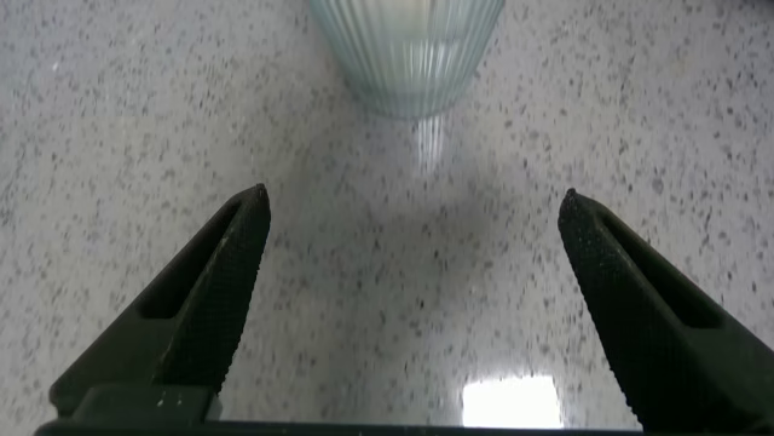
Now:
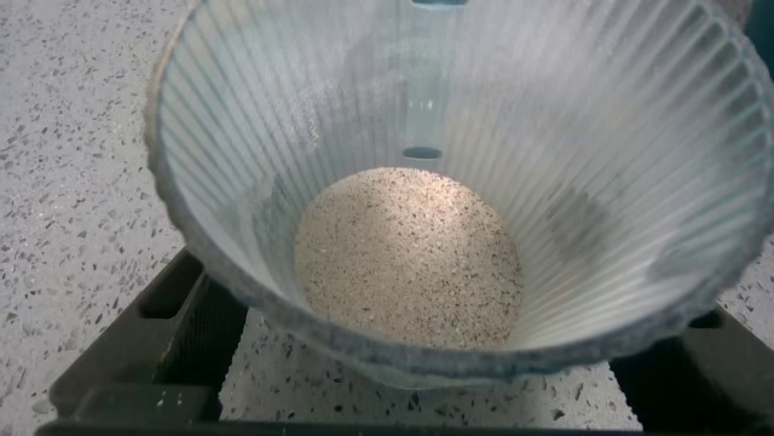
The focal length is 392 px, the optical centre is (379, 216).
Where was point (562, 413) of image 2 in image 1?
[511, 123]
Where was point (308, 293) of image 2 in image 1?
[338, 67]
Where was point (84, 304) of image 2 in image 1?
[187, 96]
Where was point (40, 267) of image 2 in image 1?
[149, 76]
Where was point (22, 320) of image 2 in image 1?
[152, 111]
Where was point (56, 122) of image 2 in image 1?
out of view
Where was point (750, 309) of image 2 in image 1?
[652, 43]
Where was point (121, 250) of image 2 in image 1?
[200, 58]
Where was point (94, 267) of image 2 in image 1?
[185, 71]
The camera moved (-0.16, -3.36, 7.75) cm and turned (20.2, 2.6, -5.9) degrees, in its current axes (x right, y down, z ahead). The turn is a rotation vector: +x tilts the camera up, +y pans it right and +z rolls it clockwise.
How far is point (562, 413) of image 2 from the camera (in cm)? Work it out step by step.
In image 1: (511, 123)
Lens distortion: small
With the camera's turn undone = (511, 123) rotated by (-20.2, -2.6, 5.9) degrees = (491, 276)
Shift in y = 276 − 413 = -137 px
Pixels from centre = 276 − 216 = 60 px
Depth = (focal length × move down − pixels from centre × move ahead) / shift = (392 × (-3.36) − 60 × 7.75) / (-137) = (-1317.12 − 465) / (-137) = -1782.12 / (-137) = 13.0 cm
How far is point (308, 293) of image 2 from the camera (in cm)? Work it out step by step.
In image 1: (338, 67)
Lens distortion: small
With the camera's turn undone = (338, 67) rotated by (-20.2, -2.6, 5.9) degrees = (331, 207)
Shift in y = 207 − 293 = -86 px
Pixels from centre = 207 − 216 = -9 px
Depth = (focal length × move down − pixels from centre × move ahead) / shift = (392 × (-3.36) − (-9) × 7.75) / (-86) = (-1317.12 − (-69.75)) / (-86) = -1247.37 / (-86) = 14.5 cm
